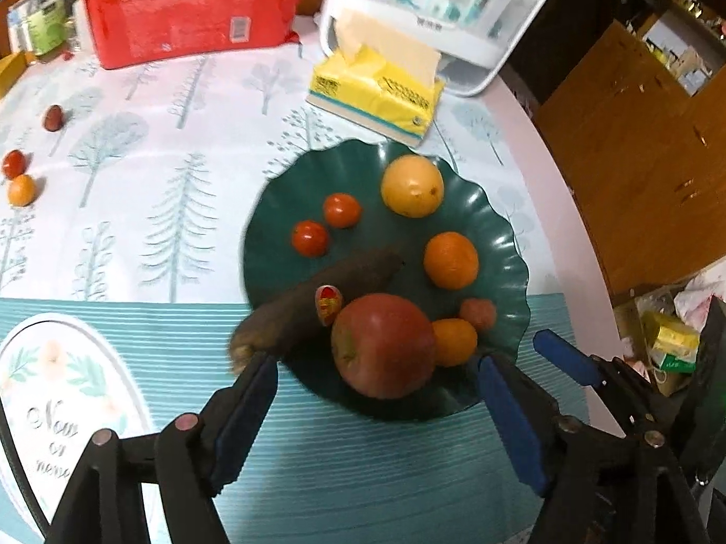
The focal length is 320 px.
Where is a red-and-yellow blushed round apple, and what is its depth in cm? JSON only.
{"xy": [383, 345], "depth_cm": 17.1}
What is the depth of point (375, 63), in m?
0.282
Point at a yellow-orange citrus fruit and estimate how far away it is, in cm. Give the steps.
Pixel: (411, 185)
Endpoints: (381, 186), (444, 186)
Size in pixels = 444 - 381 = 63 px
Physical size ≈ 5.3 cm
Depth = focal length * physical size / size in pixels = 320 * 5.3 / 63 = 26.9 cm
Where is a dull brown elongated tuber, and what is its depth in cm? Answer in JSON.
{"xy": [284, 317], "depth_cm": 17.5}
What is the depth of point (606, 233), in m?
1.411
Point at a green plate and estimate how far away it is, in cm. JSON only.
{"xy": [503, 254], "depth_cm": 29.0}
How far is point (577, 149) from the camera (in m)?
1.538
